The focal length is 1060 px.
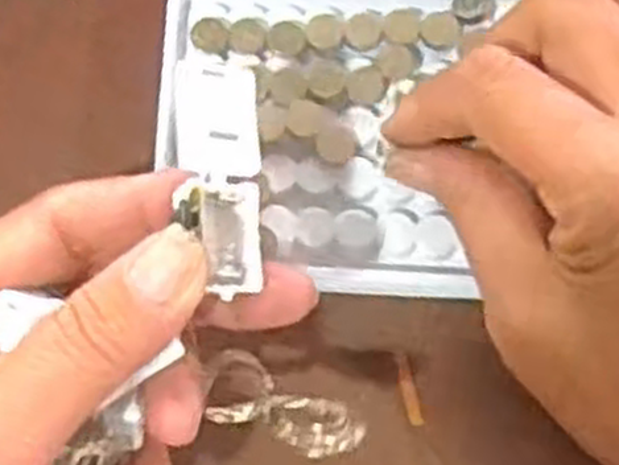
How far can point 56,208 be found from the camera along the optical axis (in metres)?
0.253

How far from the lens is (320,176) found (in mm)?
311

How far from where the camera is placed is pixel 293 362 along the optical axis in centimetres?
31.9

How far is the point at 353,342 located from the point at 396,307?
0.017 metres

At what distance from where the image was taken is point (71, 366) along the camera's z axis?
0.227 metres

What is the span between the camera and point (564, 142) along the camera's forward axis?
9.50 inches

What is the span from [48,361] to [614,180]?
12.9cm

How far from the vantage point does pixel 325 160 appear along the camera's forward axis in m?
0.311

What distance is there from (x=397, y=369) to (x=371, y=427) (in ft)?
0.062

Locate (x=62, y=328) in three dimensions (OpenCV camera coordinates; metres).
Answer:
(-0.055, 0.021, 0.231)

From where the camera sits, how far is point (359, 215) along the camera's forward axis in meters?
0.311

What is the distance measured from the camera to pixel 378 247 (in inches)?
12.18

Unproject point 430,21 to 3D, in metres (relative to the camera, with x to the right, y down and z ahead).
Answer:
(0.037, -0.064, 0.323)

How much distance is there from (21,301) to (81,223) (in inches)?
0.92

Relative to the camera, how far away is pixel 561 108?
0.243m

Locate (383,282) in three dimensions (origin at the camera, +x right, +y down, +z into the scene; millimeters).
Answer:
(21, 14, 306)
